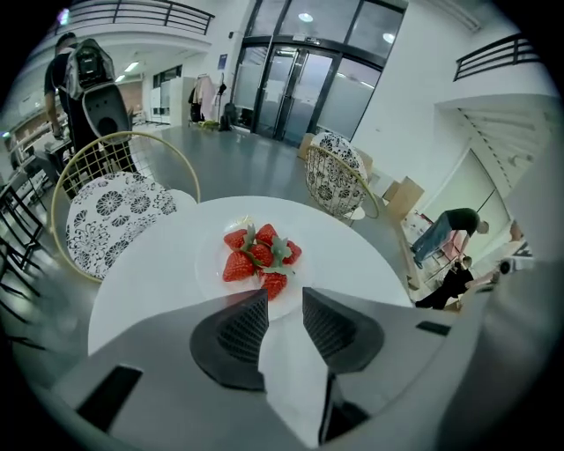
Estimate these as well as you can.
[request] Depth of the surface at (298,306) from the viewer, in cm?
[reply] 15 cm
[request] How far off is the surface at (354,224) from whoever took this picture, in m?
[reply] 1.62 m
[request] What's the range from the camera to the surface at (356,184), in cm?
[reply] 48 cm
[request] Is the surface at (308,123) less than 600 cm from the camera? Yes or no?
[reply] yes
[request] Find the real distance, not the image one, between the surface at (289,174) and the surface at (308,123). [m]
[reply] 1.74 m
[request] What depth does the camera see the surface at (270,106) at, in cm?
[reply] 263 cm
